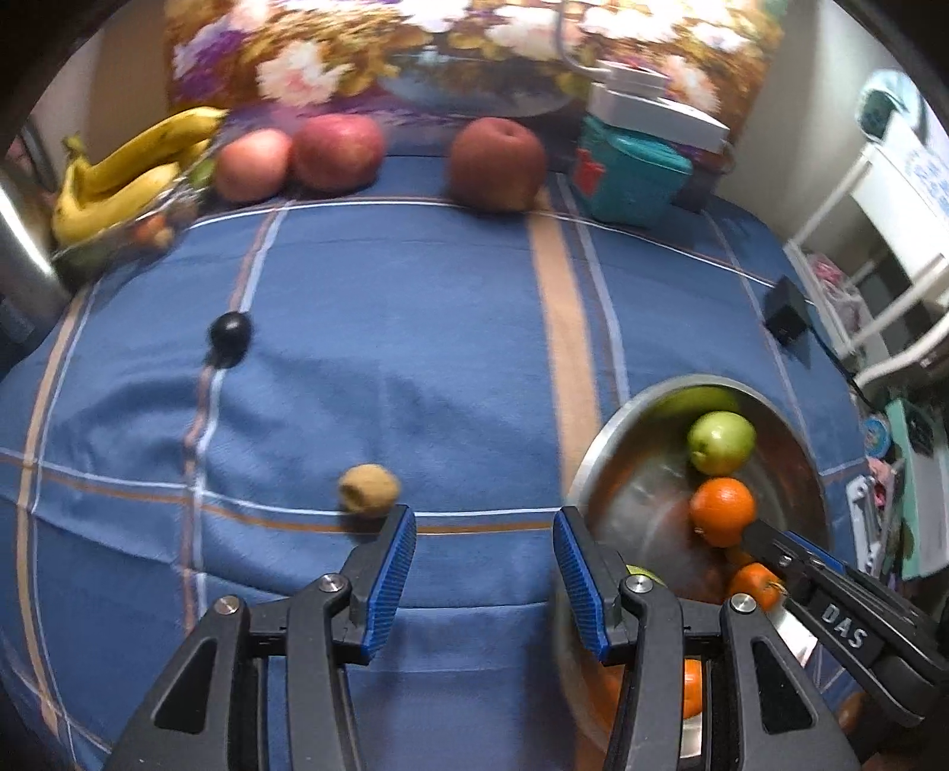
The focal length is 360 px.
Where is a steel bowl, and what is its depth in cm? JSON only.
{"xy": [594, 451], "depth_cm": 15.9}
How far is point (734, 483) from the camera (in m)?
0.164
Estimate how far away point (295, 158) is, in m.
0.207
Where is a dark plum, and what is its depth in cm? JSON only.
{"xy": [229, 331], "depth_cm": 16.6}
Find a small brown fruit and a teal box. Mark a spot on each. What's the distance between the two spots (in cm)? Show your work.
Small brown fruit: pixel (368, 489), depth ≈ 14.8 cm
Teal box: pixel (630, 178), depth ≈ 22.7 cm
Offset in the image plane ≈ 27.8 cm
Depth offset = 22.7 − 14.8 = 7.9 cm
Total distance = √(offset in the image plane² + depth offset²) = √(27.8² + 7.9²) = 28.9 cm
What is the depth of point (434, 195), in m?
0.250
